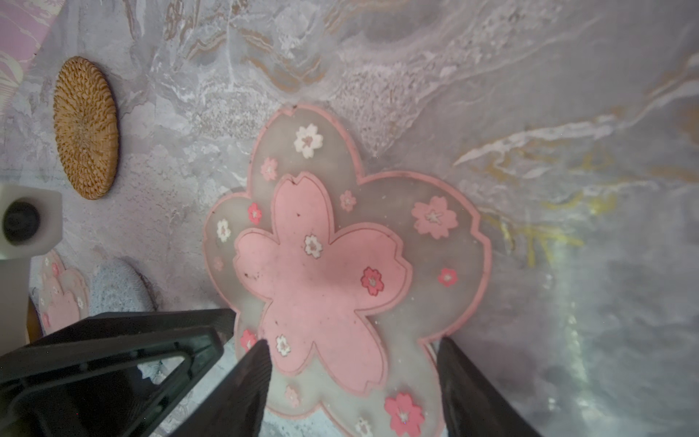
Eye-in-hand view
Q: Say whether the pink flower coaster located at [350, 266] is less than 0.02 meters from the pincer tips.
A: nope
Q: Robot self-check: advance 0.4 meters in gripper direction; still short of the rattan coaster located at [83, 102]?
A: nope
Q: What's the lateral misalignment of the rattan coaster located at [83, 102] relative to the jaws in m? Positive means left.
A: +0.214
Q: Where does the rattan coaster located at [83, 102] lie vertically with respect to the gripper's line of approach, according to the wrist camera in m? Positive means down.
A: -0.073
